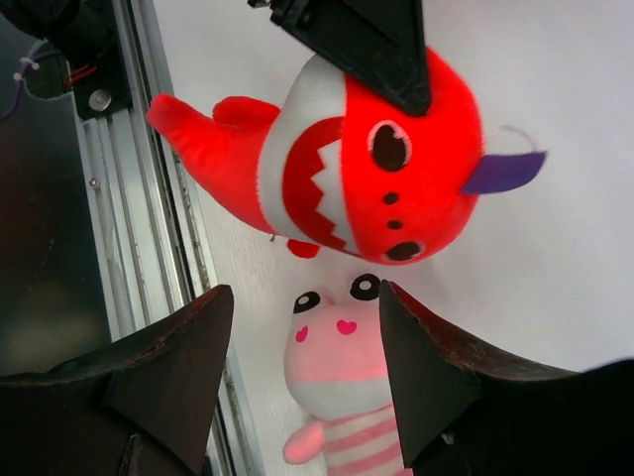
lens-to-point (71, 338) distance: 42.8 cm
camera-to-point (561, 228) distance: 37.1 cm
camera depth of point (174, 185): 45.1 cm
depth to point (416, 114): 18.5 cm
real distance point (135, 265) to point (511, 66): 46.1 cm
Distance (point (561, 228), point (322, 41)): 31.3 cm
which farther point (322, 41) or point (135, 265): point (135, 265)
